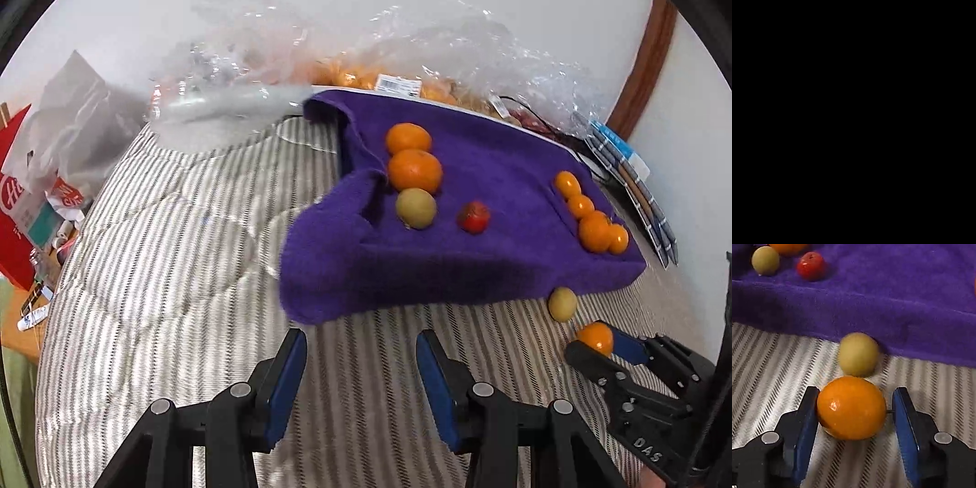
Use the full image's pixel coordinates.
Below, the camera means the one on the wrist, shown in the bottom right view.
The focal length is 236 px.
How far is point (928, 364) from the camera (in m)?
0.143
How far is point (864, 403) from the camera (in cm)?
10.0
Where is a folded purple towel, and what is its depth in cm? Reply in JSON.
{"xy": [902, 257], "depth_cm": 20.9}
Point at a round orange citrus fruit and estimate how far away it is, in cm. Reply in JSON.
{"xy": [852, 408], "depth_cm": 9.8}
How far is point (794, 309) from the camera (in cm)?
14.6
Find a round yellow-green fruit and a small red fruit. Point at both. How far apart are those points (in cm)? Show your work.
Round yellow-green fruit: pixel (858, 354), depth ≈ 12.9 cm
Small red fruit: pixel (811, 266), depth ≈ 18.3 cm
Difference in the image plane ≈ 7.7 cm
Depth difference = 18.3 − 12.9 = 5.4 cm
Total distance = √(difference in the image plane² + depth difference²) = √(7.7² + 5.4²) = 9.4 cm
